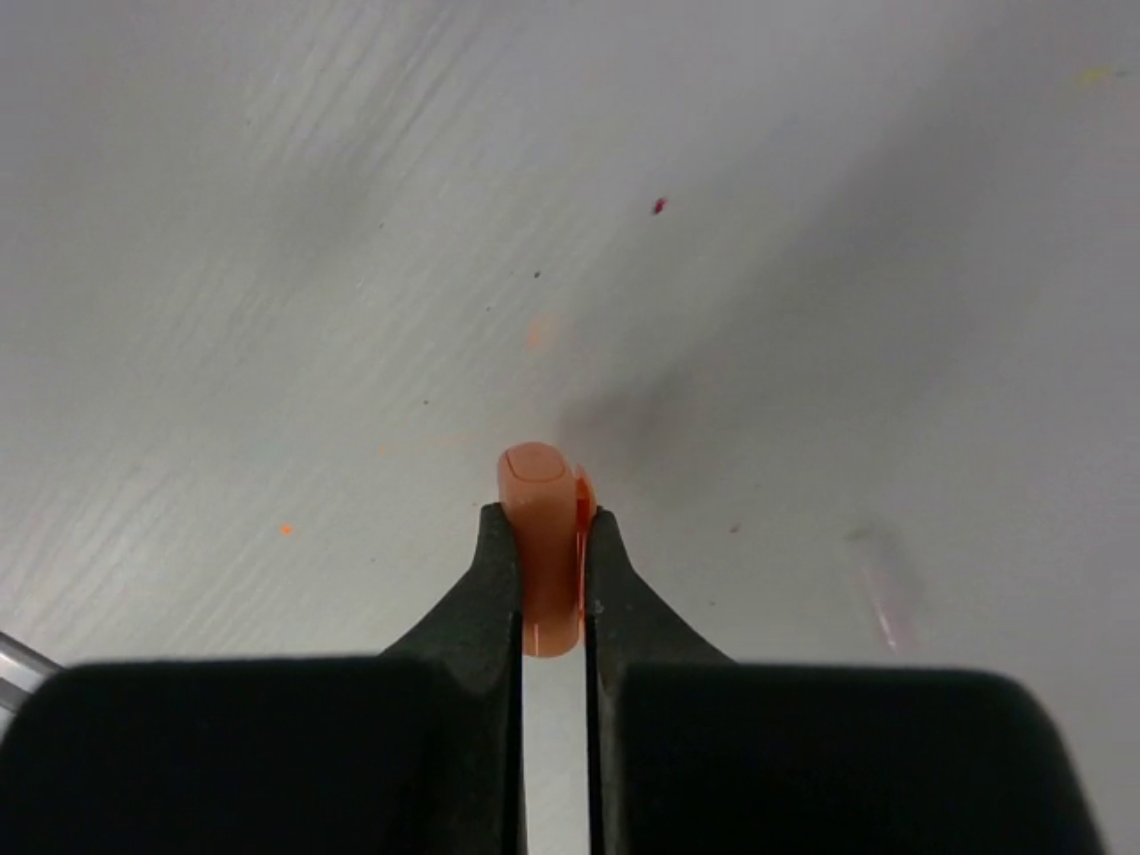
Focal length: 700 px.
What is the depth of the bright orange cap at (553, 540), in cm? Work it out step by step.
True span ≈ 4.1 cm
Edge pixels: (538, 445), (571, 647)
Span in pixels = √((571 - 538)² + (647 - 445)²) = 205 px
Distance from the camera = focal length × true span / span in pixels = 700 × 4.1 / 205 = 14.0 cm
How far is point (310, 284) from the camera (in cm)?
15.6
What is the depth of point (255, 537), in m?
0.181
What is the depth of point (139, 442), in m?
0.171
